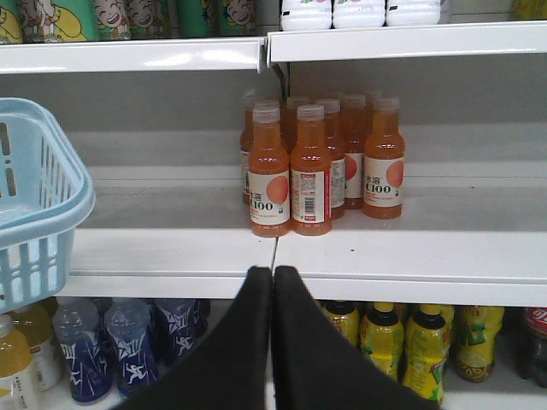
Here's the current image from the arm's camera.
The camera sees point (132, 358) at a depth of seventy-one centimetres.
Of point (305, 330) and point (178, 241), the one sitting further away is point (178, 241).
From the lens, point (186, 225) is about seventy-two centimetres away.
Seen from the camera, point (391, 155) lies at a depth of sixty-seven centimetres.
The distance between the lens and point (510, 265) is fifty-six centimetres.
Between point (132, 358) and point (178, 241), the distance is twenty-two centimetres.
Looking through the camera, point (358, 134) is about seventy-one centimetres away.
